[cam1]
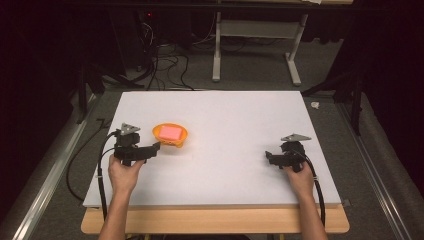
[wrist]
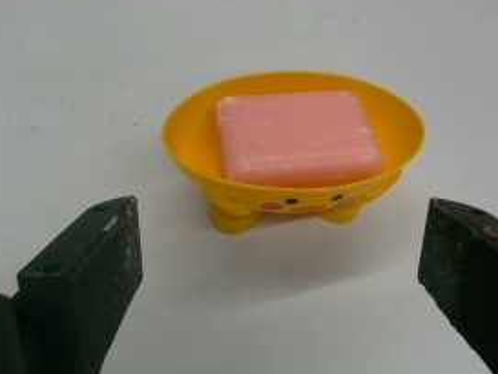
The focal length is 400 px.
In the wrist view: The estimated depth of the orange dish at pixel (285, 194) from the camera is 17 cm.
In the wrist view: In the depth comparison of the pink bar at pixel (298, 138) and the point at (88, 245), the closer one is the point at (88, 245).
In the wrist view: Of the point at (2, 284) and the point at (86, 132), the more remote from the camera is the point at (86, 132).
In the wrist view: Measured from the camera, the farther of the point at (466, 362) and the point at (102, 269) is the point at (466, 362).
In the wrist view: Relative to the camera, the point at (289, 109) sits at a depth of 20 cm.
